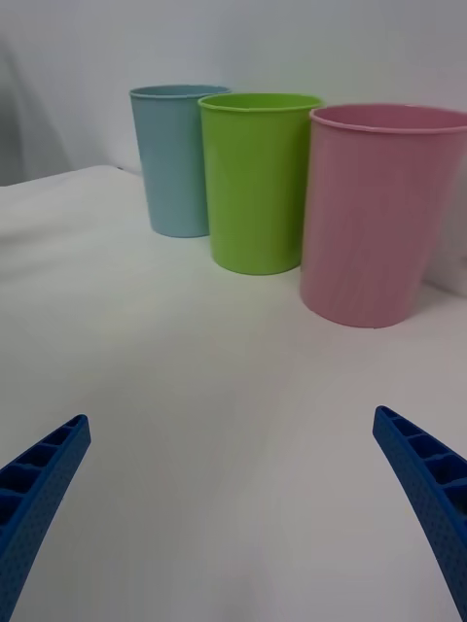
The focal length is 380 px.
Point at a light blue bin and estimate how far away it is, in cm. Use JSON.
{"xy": [167, 128], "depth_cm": 55.2}
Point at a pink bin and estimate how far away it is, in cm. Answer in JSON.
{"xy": [377, 195], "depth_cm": 36.5}
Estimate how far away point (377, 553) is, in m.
0.257
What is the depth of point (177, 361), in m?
0.415
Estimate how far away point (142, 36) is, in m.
0.743
